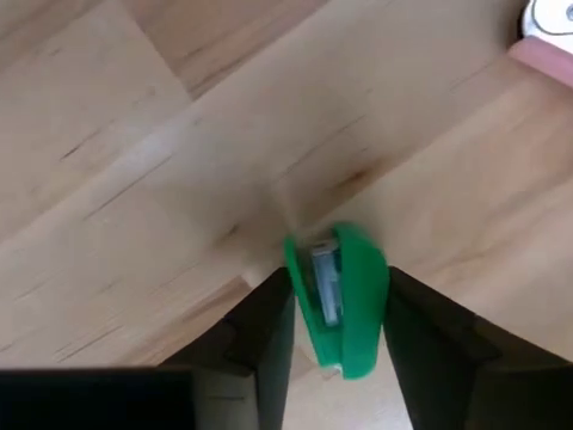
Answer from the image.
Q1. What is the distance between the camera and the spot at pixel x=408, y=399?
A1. About 8.4 centimeters.

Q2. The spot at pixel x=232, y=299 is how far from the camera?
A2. About 10.9 centimeters.

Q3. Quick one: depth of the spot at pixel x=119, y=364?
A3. About 11.2 centimeters.

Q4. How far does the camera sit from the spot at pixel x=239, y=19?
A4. About 9.3 centimeters.

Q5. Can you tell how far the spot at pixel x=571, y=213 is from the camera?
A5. About 10.9 centimeters.

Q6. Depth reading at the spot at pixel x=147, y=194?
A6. About 10.1 centimeters.

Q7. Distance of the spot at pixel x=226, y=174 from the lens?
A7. About 10.1 centimeters.

